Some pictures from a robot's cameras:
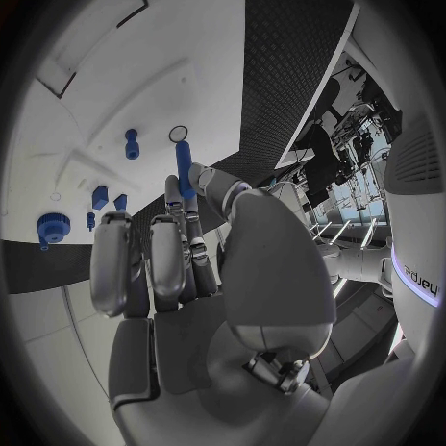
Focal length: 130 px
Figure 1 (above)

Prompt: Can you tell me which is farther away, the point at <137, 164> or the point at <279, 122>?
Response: the point at <279, 122>

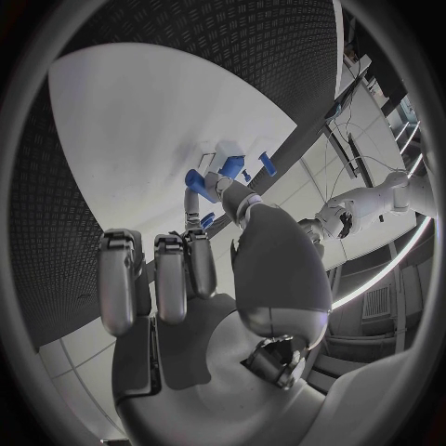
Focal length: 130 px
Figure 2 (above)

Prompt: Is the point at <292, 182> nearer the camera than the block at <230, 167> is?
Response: no

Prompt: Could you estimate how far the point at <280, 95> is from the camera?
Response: 131 mm

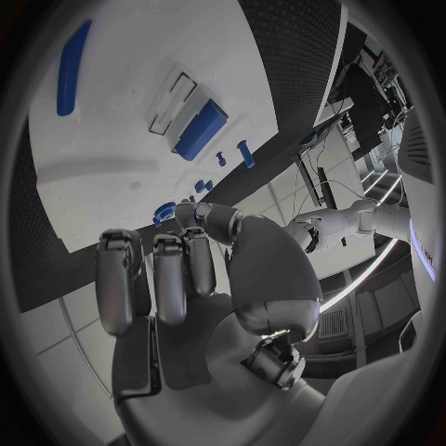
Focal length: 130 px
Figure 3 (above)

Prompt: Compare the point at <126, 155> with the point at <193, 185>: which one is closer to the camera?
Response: the point at <126, 155>

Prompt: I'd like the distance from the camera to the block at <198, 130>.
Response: 115 mm

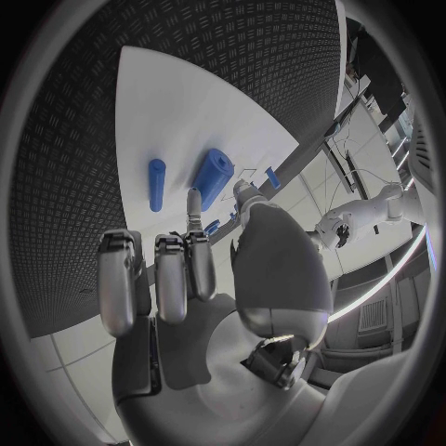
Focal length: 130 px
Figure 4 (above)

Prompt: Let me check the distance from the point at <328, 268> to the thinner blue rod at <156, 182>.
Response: 1731 mm

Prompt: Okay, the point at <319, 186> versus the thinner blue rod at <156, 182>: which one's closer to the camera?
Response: the thinner blue rod at <156, 182>

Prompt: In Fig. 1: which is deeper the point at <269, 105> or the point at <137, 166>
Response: the point at <269, 105>

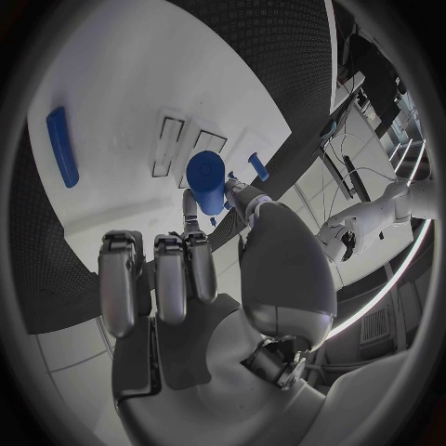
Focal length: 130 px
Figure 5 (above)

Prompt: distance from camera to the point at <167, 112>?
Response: 86 mm

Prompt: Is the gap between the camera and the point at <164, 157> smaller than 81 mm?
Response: no

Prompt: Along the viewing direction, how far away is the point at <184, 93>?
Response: 83 mm

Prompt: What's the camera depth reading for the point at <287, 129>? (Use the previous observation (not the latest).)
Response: 194 mm

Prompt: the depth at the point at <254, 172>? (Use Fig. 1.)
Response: 393 mm

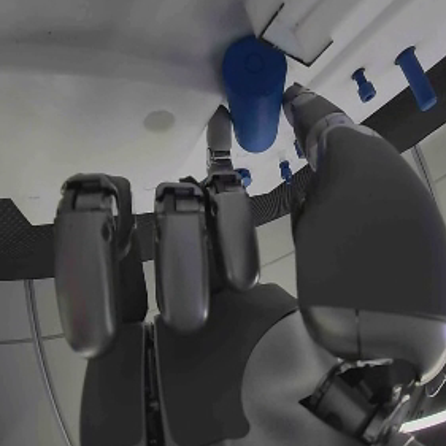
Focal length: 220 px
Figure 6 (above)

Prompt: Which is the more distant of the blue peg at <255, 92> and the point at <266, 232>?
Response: the point at <266, 232>

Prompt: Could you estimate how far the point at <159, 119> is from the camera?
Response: 126 mm

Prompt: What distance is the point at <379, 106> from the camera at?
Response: 205 mm

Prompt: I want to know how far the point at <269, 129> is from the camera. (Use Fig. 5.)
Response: 187 mm

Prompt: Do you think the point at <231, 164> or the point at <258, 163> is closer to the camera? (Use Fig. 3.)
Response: the point at <231, 164>

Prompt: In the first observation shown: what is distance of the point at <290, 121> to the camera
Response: 214 mm

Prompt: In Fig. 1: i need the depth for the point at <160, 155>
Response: 144 mm

